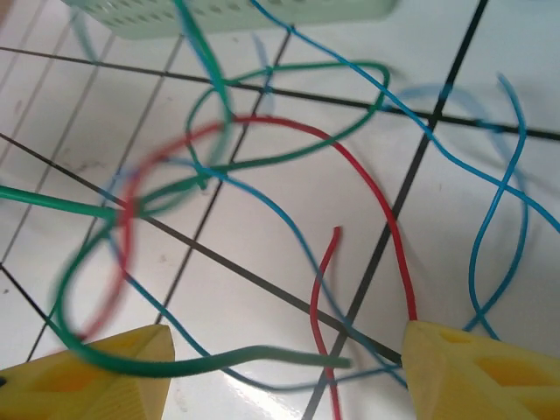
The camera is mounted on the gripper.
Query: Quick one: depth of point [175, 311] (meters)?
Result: 0.193 meters
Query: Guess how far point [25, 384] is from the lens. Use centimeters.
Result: 6.3 centimeters
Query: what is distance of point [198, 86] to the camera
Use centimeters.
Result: 23.5 centimeters
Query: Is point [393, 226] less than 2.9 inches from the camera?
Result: no
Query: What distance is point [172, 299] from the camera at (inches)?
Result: 7.7 inches
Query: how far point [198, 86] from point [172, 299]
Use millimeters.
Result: 142 millimeters
